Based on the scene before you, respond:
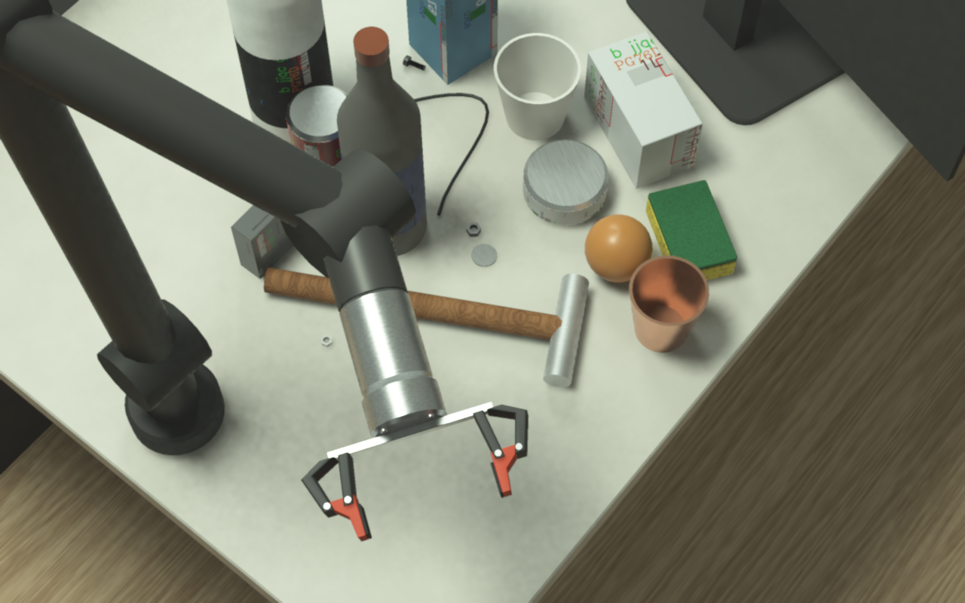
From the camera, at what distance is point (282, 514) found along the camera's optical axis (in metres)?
1.504

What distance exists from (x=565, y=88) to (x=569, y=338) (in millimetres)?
284

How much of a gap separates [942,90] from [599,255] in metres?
0.348

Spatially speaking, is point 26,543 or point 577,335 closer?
point 577,335

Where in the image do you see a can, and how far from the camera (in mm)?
(565,182), 1631 mm

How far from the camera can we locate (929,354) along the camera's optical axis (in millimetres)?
2338

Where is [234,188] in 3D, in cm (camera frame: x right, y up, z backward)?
(-17.5, 8.0, -116.1)

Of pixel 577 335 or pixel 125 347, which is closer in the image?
pixel 125 347

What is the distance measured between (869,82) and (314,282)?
0.569 m

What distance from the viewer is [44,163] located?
46.49 inches

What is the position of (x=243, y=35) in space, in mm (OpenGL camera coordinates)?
(-223, 248, -1537)

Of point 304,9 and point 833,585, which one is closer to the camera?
point 304,9

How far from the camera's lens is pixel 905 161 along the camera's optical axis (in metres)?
2.492

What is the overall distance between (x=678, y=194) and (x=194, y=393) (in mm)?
510

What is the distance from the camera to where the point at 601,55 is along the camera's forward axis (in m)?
1.650

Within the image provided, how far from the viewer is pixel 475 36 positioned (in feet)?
5.551

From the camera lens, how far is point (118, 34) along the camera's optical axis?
1.761 m

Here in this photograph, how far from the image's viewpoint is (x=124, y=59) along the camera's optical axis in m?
1.114
